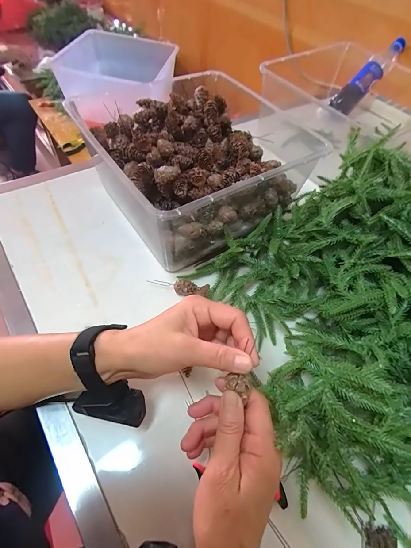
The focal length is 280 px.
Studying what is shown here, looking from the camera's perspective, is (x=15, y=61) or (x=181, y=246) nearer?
(x=181, y=246)

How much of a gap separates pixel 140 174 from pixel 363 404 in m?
0.38

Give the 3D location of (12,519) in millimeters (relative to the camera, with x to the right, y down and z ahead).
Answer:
(-231, 294, 338)

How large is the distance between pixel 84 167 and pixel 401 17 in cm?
107.8

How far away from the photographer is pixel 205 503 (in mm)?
198

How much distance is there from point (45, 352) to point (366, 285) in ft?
1.23

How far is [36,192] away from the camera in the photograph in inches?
19.48

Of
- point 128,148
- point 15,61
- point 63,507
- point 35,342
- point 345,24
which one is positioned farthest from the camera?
point 15,61

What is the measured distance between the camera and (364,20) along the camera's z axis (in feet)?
2.92

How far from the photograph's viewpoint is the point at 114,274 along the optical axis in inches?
16.29

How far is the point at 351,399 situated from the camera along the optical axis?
273 mm

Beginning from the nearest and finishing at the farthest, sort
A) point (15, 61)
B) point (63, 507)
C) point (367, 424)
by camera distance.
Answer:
point (367, 424), point (63, 507), point (15, 61)

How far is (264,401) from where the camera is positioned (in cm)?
24.1

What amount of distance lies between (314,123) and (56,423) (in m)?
0.81

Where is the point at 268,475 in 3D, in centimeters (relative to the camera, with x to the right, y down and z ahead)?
(4.6, 14.7, 20.5)

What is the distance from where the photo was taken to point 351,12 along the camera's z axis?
886 mm

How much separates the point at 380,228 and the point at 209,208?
0.762 feet

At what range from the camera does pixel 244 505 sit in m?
0.19

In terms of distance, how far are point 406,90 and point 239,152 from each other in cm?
65.6

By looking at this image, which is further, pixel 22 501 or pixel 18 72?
pixel 18 72

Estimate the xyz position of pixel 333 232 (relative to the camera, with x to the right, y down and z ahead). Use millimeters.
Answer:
(171, -56, 372)

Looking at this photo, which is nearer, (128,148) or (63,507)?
(128,148)

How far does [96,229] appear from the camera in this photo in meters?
0.47
